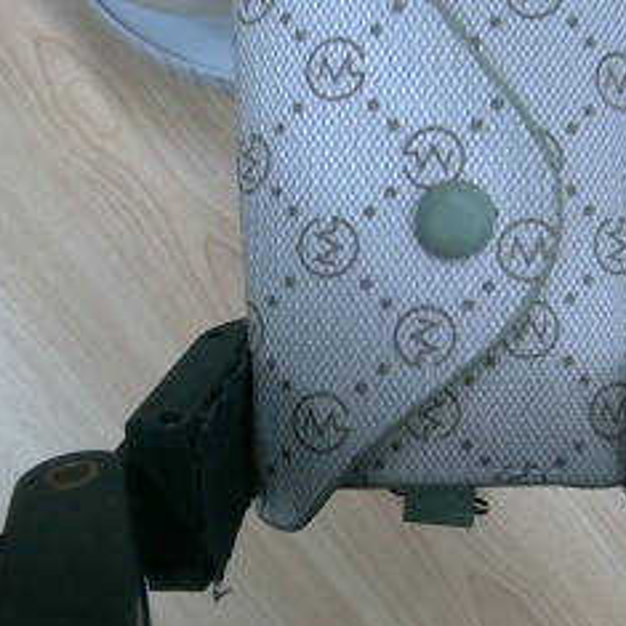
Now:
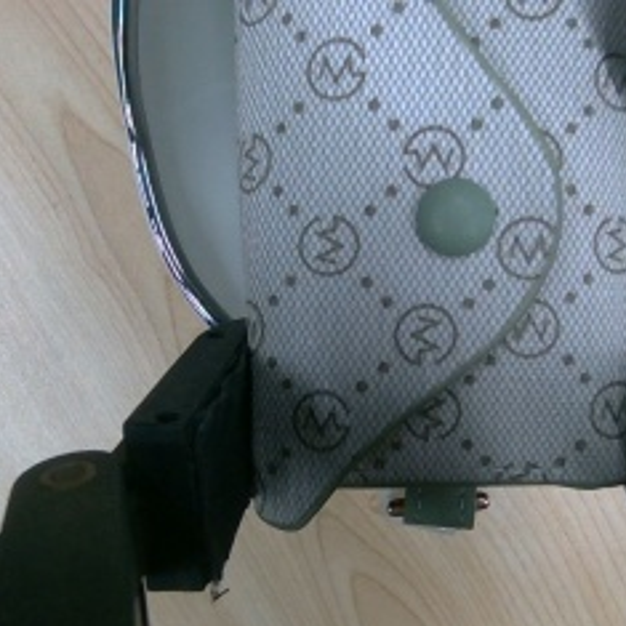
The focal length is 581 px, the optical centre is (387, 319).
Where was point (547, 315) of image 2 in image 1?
moved
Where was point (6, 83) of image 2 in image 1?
out of view
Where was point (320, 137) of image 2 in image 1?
moved
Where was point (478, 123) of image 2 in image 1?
moved
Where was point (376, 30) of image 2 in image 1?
moved
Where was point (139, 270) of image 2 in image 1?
[12, 38]
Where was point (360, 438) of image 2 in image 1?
moved
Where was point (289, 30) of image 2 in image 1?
moved
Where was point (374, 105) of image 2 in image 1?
moved
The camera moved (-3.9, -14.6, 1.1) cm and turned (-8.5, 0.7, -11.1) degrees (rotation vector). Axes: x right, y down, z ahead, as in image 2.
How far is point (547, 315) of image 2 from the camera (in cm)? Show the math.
Same point in image 1: it moved, so can't triangulate
Depth: about 8.0 cm
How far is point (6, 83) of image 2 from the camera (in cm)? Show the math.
Same point in image 1: out of view, so can't triangulate
Depth: about 16.9 cm
